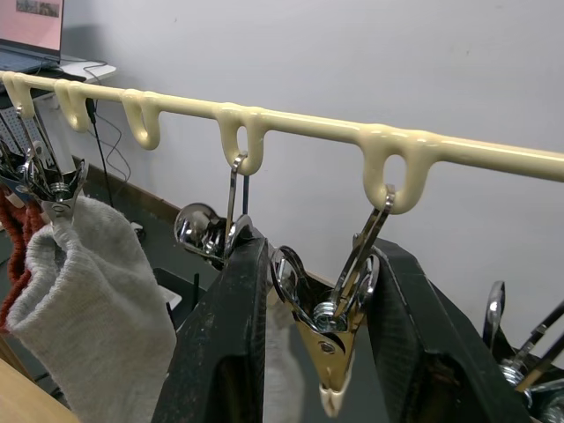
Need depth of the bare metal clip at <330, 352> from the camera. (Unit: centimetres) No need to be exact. 9 centimetres.
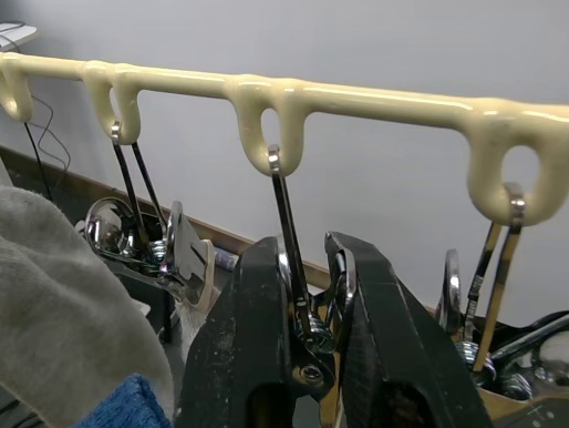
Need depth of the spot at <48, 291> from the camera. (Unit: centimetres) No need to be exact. 17 centimetres.
